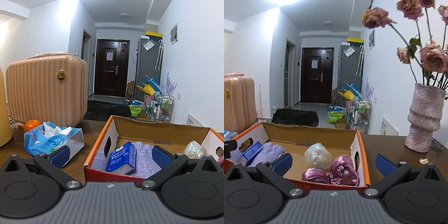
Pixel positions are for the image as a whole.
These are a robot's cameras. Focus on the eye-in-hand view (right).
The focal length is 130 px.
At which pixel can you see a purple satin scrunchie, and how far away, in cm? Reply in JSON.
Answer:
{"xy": [334, 173], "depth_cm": 21.4}

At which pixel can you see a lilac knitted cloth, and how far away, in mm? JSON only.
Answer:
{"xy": [268, 153], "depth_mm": 279}

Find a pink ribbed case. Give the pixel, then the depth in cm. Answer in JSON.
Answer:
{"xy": [227, 105], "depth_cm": 36.1}

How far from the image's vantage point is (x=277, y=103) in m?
2.96

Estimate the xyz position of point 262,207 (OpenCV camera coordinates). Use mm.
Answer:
(-31, 39, 36)

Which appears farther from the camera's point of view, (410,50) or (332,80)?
(332,80)

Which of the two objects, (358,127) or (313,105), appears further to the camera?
(313,105)

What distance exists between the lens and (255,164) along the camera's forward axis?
9.11 inches

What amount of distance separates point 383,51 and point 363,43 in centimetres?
153.0

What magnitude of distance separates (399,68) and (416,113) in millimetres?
843

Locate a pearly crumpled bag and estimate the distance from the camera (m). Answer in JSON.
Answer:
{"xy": [317, 156], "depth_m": 0.270}

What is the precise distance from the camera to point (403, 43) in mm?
902

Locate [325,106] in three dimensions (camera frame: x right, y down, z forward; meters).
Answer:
(-0.371, -0.201, 4.584)

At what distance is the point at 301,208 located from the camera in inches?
1.59

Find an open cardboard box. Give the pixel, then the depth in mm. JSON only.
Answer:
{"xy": [310, 132], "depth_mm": 392}

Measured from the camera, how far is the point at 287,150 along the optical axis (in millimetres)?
367

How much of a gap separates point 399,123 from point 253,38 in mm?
3268

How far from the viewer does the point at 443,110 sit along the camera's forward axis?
1.576 ft

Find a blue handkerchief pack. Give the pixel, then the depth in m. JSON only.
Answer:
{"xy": [251, 151], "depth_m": 0.256}

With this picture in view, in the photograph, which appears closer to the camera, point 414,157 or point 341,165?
point 341,165

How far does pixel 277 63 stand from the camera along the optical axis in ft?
8.84

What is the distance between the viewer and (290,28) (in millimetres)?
3045

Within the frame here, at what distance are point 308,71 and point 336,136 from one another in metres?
4.55
